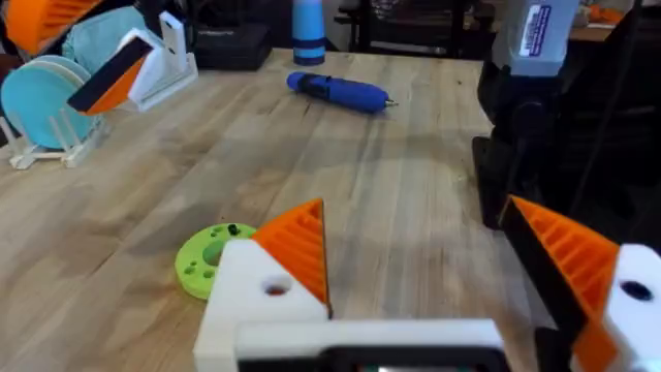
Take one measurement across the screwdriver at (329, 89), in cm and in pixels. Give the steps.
True size ~ 21.2 cm
Opposite edges: (287, 81), (397, 103)
Size in the image = sqrt((397 - 287)**2 + (103 - 81)**2) = 112 px
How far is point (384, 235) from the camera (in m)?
0.410
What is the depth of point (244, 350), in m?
0.090
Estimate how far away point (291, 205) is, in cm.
45.4
